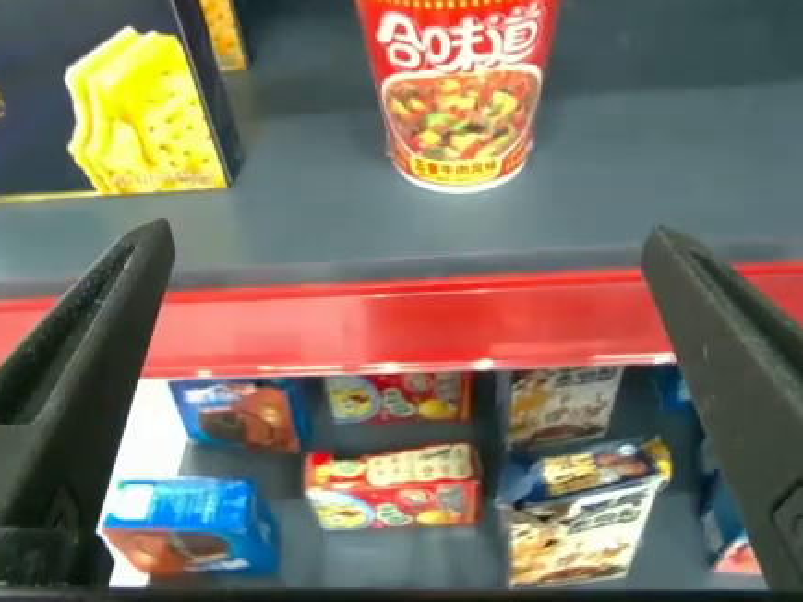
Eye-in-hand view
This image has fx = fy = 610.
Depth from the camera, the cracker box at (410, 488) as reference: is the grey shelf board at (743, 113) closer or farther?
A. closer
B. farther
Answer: A.
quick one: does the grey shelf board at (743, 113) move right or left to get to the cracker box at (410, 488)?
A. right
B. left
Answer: B.
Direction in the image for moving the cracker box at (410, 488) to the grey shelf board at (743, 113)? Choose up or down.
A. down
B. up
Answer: B.
